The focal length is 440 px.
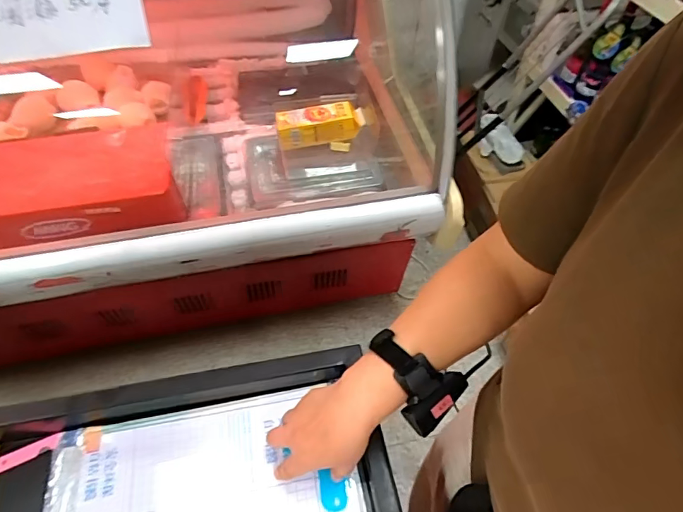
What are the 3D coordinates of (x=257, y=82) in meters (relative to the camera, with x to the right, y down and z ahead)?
(-0.194, -0.402, 1.007)

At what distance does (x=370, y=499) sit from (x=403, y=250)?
825 mm

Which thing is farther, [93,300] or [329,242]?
[93,300]

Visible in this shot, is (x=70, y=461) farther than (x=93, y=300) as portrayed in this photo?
No

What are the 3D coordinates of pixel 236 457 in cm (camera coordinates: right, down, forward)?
(-12.4, 23.6, 53.1)

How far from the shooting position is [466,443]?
0.509 metres

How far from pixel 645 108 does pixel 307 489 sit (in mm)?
487

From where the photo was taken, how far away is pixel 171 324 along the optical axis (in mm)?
1311

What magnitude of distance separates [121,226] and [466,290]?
2.471 feet

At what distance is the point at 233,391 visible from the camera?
0.568 m

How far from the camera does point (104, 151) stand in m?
0.960

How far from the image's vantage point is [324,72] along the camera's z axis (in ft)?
3.396

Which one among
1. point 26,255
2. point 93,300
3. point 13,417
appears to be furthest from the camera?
point 93,300

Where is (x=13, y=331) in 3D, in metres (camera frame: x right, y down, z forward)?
(-0.839, 0.192, 1.142)

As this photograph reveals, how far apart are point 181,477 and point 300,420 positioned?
0.548 feet

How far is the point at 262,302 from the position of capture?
1.352m

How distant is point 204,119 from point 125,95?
0.213 meters

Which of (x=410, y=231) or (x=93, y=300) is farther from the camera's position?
(x=93, y=300)

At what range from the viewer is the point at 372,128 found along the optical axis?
1.131 m

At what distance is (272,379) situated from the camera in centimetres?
56.6

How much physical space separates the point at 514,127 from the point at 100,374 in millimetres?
1607

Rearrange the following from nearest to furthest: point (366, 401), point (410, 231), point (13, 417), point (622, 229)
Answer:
point (622, 229) → point (366, 401) → point (13, 417) → point (410, 231)

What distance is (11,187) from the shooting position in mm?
881
